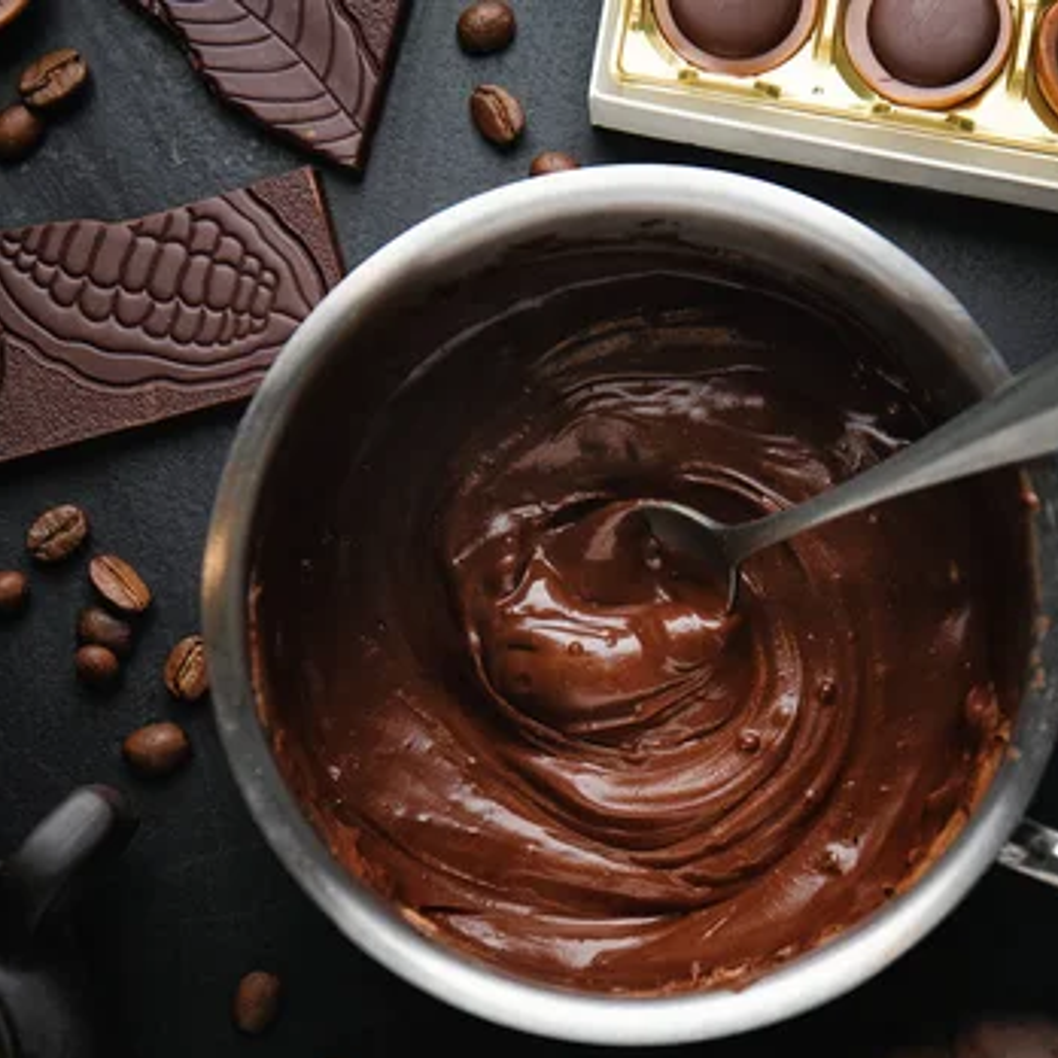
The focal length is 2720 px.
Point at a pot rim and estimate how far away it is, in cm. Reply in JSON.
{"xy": [232, 609], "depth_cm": 41.2}
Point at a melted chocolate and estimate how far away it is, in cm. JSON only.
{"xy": [609, 661], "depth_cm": 46.0}
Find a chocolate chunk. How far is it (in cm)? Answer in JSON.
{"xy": [83, 323], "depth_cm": 50.5}
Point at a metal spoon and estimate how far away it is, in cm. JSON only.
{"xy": [956, 448], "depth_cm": 39.1}
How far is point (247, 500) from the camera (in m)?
0.412
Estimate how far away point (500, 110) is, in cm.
50.5
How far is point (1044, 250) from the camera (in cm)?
51.3
